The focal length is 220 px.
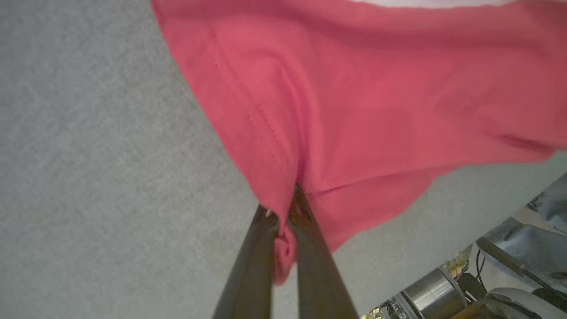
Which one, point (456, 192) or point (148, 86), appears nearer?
point (148, 86)

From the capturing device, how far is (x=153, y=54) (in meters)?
0.099

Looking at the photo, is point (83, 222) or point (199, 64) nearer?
point (199, 64)

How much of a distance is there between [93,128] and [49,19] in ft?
0.164

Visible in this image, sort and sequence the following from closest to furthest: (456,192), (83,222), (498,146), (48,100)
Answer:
(48,100), (83,222), (498,146), (456,192)

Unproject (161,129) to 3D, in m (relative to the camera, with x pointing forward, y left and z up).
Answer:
(0.110, 0.063, 0.021)

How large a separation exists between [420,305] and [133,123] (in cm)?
52.9

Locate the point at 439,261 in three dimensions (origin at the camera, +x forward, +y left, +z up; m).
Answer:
(0.218, -0.161, -0.095)

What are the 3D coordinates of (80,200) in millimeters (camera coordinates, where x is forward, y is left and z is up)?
(116, 113, -18)

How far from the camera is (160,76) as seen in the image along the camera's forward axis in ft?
0.336

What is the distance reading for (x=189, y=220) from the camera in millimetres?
131

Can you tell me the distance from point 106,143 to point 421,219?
0.724ft

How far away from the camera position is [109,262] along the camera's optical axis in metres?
0.132

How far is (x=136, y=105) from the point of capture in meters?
0.105

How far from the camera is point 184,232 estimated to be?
0.134 m

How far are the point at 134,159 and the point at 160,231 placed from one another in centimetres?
4.7

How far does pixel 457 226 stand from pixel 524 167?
7.8 centimetres

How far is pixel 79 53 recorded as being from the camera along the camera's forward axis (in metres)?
0.094

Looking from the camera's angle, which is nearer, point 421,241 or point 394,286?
point 421,241

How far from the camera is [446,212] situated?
180 millimetres

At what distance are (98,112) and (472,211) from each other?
0.939ft

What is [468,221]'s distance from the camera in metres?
0.198

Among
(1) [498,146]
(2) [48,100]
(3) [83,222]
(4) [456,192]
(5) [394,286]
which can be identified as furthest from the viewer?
(5) [394,286]
